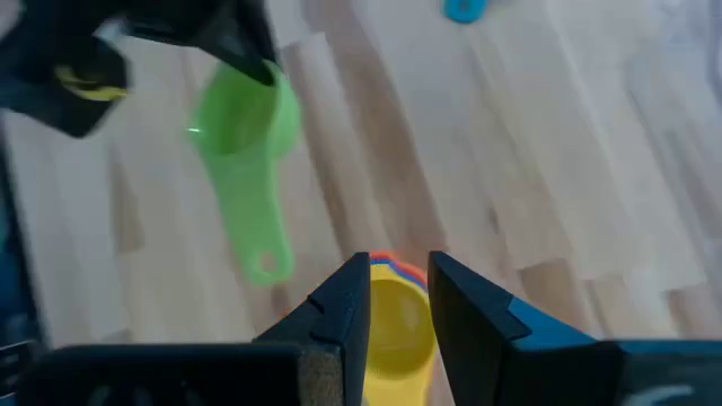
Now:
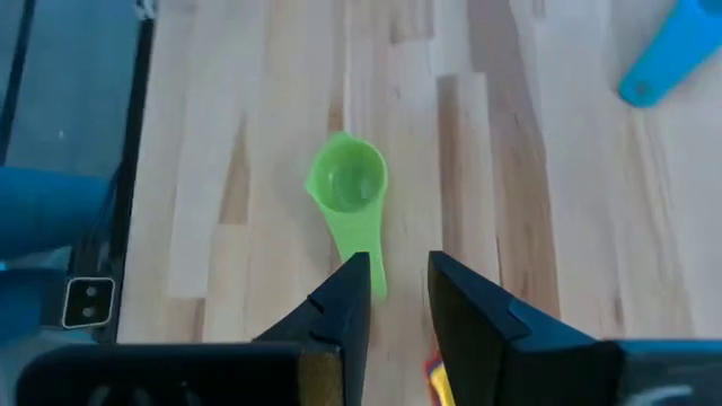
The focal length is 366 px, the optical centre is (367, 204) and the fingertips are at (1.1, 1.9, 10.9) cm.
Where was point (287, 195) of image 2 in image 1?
[170, 200]
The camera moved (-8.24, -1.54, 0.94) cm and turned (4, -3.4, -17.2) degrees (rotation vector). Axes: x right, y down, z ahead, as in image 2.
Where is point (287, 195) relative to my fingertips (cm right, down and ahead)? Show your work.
Same point in image 1: (170, 200)
Lens distortion: small
Corrected for the turn = (170, 200) rotated by (-4, 3.4, 17.2) degrees = (203, 172)
Shift in x = 203 − 287 = -84 px
Pixels from centre = 203 − 367 = -164 px
Depth = (focal length × move right − pixels from centre × move ahead) / shift = (366 × (-8.24) − (-164) × 0.94) / (-84) = (-3015.84 − (-154.16)) / (-84) = -2861.68 / (-84) = 34.1 cm
Right of the camera = (x − centre x) × depth / focal length = (287 − 367) × 34.1 / 366 = -7.5 cm
Down from the camera = (y − centre y) × depth / focal length = (195 − 204) × 34.1 / 366 = -0.8 cm
From the fingertips = (right, down, depth) − fingertips = (-7.5, -0.8, 34.1) − (1.1, 1.9, 10.9) = (-8.6, -2.7, 23.2) cm
Between the fingers? no
